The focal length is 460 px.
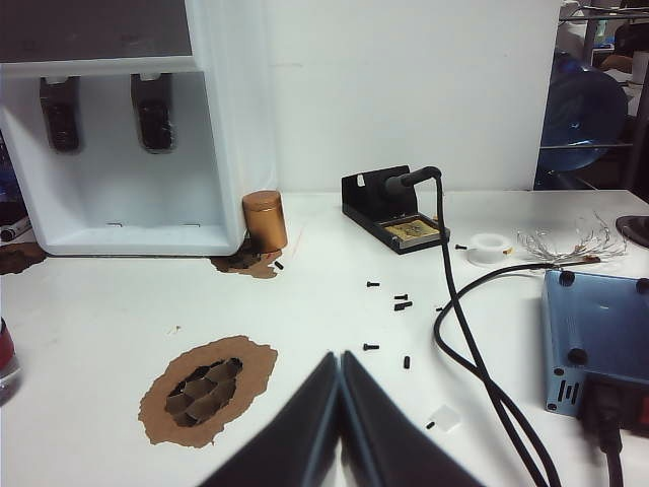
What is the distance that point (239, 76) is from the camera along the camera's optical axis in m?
0.55

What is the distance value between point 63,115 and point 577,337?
54.5 centimetres

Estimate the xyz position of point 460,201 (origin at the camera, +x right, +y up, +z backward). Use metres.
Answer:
(0.197, 0.062, -0.697)

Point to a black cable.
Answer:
[474,345]

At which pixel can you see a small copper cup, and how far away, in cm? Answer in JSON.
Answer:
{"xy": [266, 220], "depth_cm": 56.2}

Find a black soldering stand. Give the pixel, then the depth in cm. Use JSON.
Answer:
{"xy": [391, 212], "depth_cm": 61.6}

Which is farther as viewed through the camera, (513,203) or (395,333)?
(513,203)

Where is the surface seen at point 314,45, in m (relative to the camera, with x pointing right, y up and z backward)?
(-0.022, 0.287, -0.674)

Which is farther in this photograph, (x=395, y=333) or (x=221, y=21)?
(x=221, y=21)

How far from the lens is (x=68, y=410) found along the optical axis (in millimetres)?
345

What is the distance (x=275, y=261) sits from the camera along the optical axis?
1.784ft

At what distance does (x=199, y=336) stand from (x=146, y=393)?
75 mm

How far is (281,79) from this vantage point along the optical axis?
698mm

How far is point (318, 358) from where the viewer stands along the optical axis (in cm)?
38.6

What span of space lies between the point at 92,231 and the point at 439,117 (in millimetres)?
517

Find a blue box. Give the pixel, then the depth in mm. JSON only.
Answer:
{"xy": [598, 340], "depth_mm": 337}

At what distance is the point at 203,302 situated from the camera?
0.47 meters

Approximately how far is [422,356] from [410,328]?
3.9 cm

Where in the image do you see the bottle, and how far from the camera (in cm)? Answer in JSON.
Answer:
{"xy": [7, 359], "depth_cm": 35.1}

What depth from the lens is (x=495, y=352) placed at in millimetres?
387

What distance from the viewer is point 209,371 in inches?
14.64

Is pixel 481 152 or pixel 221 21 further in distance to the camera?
pixel 481 152
